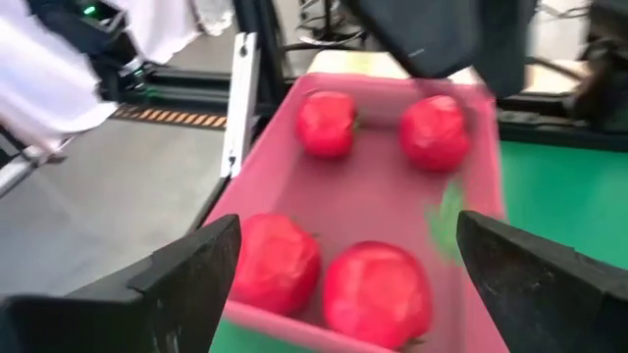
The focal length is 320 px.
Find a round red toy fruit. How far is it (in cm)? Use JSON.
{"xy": [376, 287], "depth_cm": 18.6}
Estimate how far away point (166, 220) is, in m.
1.472
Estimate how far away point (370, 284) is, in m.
0.188
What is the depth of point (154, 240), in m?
1.396
